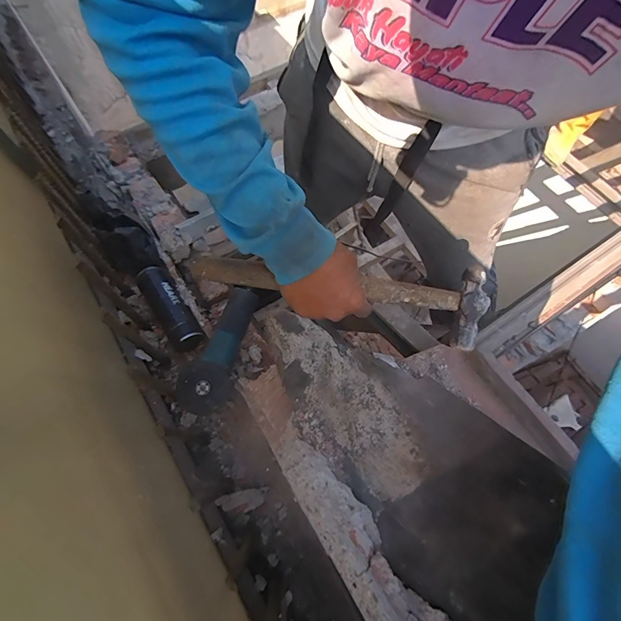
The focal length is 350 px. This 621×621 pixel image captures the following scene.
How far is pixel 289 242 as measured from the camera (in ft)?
1.062

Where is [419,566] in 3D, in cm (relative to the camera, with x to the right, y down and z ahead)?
(10.8, 25.3, 35.1)

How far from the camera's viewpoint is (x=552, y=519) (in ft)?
1.025

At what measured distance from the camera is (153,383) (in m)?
0.822

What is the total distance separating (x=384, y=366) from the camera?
509 millimetres

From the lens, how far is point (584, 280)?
2.067ft

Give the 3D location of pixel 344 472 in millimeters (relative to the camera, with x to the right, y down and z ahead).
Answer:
(44, 206, 452)

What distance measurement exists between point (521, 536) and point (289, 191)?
0.370 meters

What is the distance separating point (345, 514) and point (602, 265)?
2.058ft

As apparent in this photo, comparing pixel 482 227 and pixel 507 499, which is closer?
pixel 507 499

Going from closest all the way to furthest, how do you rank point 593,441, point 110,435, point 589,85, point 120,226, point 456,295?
point 593,441
point 589,85
point 456,295
point 110,435
point 120,226

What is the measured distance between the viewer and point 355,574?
33.3 centimetres

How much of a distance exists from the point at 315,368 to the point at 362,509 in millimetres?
200

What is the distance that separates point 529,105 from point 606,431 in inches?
10.40

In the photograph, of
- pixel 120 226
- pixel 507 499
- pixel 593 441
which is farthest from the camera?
pixel 120 226

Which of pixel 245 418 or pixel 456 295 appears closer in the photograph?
pixel 456 295

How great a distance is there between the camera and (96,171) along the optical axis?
107.2 centimetres

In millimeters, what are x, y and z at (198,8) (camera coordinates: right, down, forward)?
(-82, -220, 259)

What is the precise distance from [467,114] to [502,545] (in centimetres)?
40.1

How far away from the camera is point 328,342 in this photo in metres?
0.543

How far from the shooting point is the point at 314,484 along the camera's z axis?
407 mm

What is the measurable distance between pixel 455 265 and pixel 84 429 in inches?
33.01

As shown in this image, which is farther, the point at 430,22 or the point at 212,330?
the point at 212,330
